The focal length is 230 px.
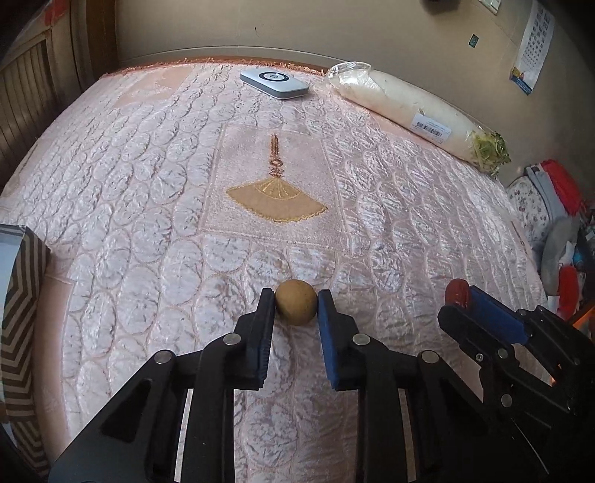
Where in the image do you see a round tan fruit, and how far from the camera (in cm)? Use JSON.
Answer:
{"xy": [296, 306], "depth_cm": 11.2}

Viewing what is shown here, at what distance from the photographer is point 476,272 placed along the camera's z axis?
177 millimetres

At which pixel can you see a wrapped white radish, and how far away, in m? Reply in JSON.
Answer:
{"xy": [416, 112], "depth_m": 0.242}

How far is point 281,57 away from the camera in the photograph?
0.454 meters

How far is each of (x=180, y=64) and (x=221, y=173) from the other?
0.338m

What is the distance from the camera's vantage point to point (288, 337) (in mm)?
123

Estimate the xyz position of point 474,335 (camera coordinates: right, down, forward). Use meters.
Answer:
(0.094, 0.048, 0.085)

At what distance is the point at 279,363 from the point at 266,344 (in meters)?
0.040

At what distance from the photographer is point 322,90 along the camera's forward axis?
0.294 m

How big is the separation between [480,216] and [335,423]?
28.6 cm

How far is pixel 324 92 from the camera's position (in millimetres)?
293

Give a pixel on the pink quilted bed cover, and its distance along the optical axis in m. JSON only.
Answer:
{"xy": [148, 185], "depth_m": 0.155}

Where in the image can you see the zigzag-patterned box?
[18,316]

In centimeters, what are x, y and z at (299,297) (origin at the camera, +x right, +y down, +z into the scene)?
(0.3, 2.7, 11.3)

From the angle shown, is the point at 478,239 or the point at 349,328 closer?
the point at 349,328

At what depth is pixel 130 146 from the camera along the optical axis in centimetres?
17.1

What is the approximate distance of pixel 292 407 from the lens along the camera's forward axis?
103 millimetres

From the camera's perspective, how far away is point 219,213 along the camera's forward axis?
155 mm

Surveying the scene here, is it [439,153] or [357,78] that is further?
[439,153]

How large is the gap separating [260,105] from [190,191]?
0.156 m

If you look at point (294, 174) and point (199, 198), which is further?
point (294, 174)
